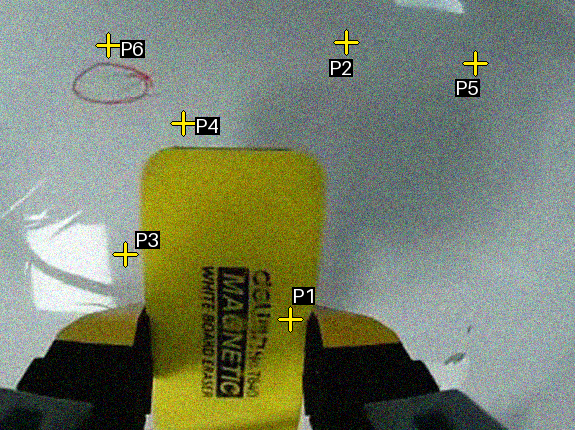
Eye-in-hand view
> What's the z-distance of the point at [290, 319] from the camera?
Along the camera's viewing axis, the point at [290, 319] is 3.8 inches out.
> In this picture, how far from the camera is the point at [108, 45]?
From the lens, the point at [108, 45] is about 6.0 inches away.
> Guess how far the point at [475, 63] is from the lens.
Measured from the camera, the point at [475, 63] is 7.2 inches away.
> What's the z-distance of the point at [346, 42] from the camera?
The estimated depth of the point at [346, 42] from the camera is 6.7 inches.
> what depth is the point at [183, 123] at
Relative to the camera, the point at [183, 123] sits at a depth of 6.5 inches.
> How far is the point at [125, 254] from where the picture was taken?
The depth at the point at [125, 254] is 6.6 inches.
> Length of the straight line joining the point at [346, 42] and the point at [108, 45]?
Measured in 3D, the distance from the point at [346, 42] to the point at [108, 45] is 4.8 inches.
